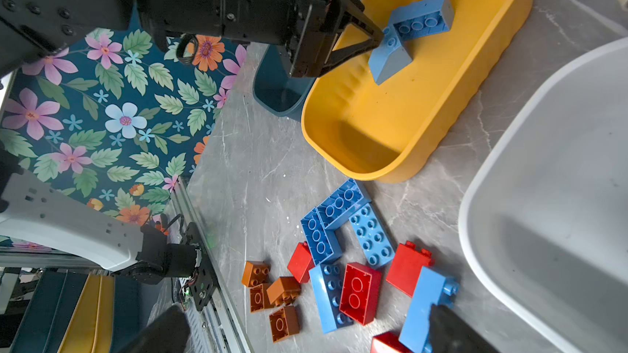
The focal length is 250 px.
* **gripper move toward the yellow tub at x=376, y=128:** Right: 0.093 m, up: 0.002 m, forward: 0.243 m.
* **end effector lateral offset to the light blue lego at x=434, y=290:** Right: 0.109 m.
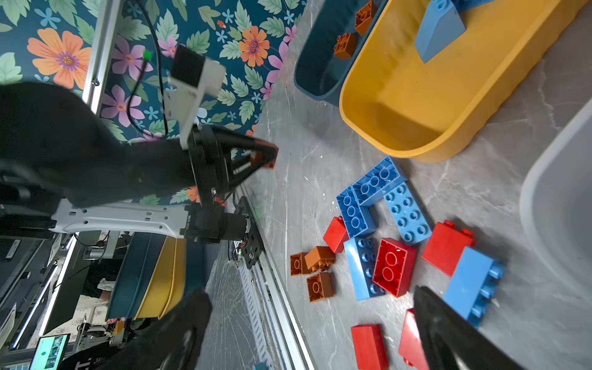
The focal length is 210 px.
* **gripper move toward the yellow tub at x=418, y=108:** Right: 0.139 m, up: 0.047 m, forward: 0.208 m.
* **end effector lateral offset to the light blue lego at x=471, y=289:** Right: 0.131 m.
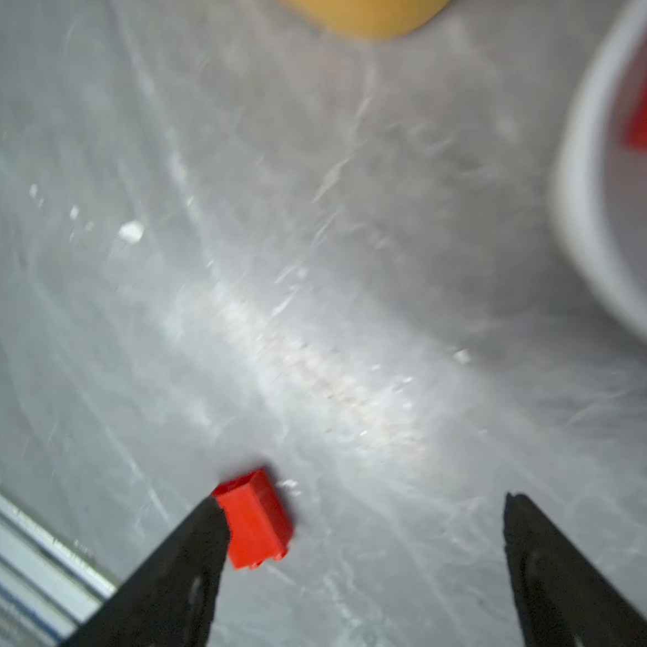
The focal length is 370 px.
* **gripper move toward the yellow tub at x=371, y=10:** Right: 0.005 m, up: 0.114 m, forward: 0.087 m.
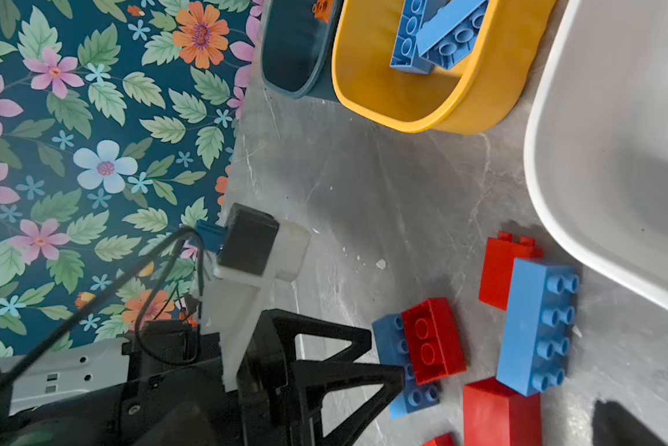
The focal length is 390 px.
* **gripper move toward the yellow tub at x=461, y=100:** Right: 0.040 m, up: 0.037 m, forward: 0.158 m.
